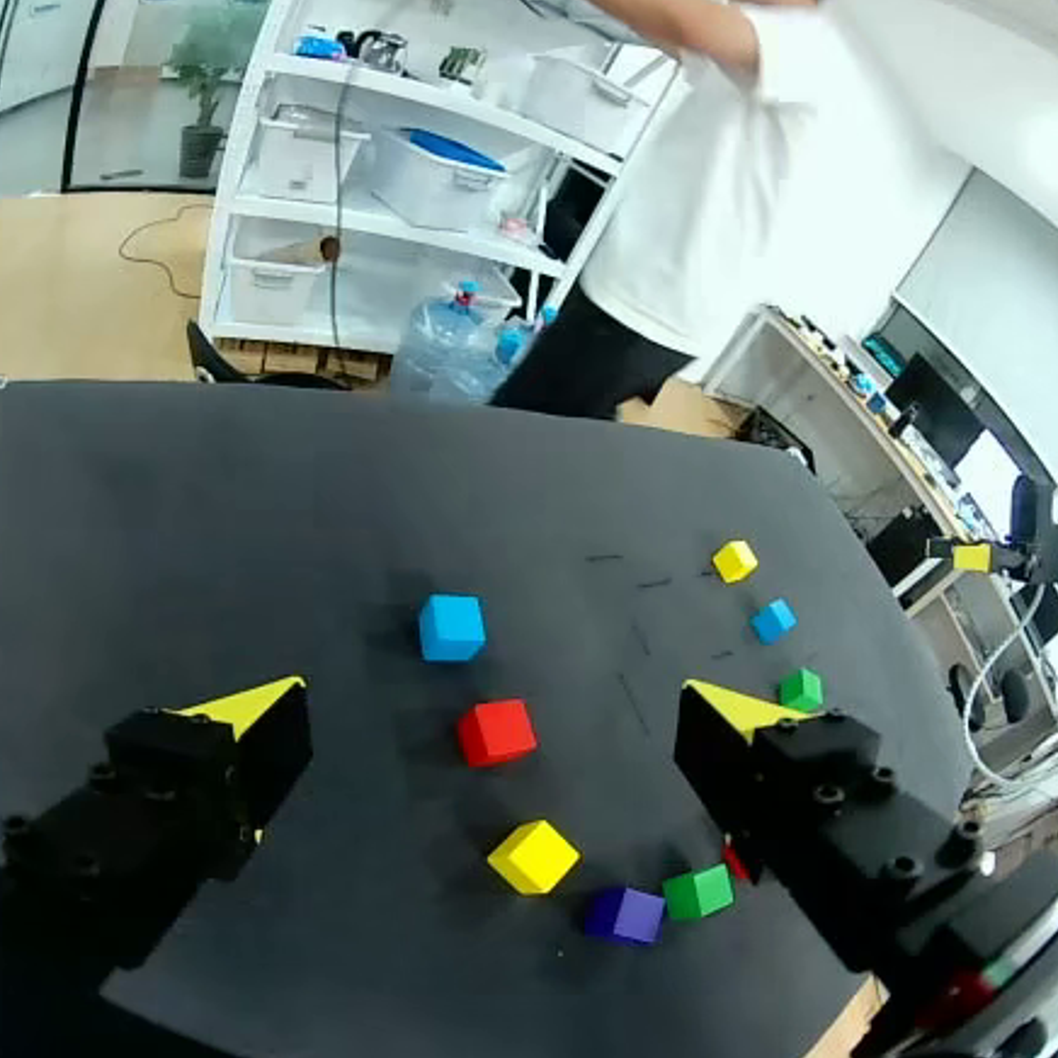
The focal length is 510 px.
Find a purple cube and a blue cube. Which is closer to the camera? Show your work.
Purple cube: at (627, 916), depth ≈ 19.7 cm
Blue cube: at (450, 617), depth ≈ 29.1 cm
Comparison: 19.7 < 29.1
Closer: purple cube
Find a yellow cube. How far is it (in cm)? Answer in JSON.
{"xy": [535, 855], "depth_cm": 21.1}
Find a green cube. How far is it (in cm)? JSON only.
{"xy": [702, 891], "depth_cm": 21.8}
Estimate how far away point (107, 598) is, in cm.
23.0
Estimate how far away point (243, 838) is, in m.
0.067
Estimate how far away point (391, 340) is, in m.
1.614
